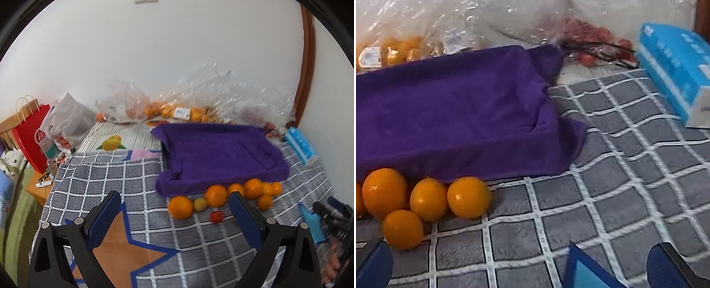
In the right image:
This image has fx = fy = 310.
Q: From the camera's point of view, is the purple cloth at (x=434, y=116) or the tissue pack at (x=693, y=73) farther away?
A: The purple cloth
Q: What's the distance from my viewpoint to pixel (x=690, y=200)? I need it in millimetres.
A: 229 mm
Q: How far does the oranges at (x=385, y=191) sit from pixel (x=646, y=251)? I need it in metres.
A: 0.206 m
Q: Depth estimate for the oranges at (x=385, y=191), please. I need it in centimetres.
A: 22.4 cm
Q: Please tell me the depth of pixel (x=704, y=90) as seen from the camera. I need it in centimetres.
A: 26.9 cm
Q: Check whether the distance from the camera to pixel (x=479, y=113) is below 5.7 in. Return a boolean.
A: False
